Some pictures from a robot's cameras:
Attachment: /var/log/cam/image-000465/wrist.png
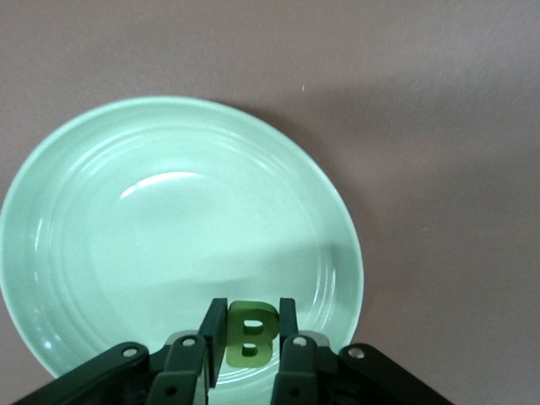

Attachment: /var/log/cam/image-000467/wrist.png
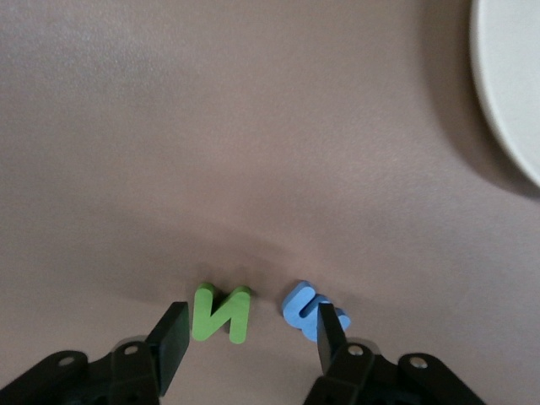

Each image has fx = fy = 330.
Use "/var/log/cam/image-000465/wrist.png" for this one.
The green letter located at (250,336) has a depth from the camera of 14.8 cm.
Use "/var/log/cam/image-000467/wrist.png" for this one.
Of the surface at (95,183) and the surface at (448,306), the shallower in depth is the surface at (95,183).
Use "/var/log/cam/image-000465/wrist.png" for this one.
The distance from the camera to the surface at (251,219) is 19.0 cm.
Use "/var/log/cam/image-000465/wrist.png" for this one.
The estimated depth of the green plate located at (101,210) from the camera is 19.1 cm.
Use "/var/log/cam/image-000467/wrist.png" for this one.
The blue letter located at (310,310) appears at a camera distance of 18.2 cm.
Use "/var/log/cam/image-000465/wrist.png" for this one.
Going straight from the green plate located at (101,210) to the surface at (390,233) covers 17.1 cm.
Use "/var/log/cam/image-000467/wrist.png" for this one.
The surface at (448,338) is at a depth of 20.0 cm.
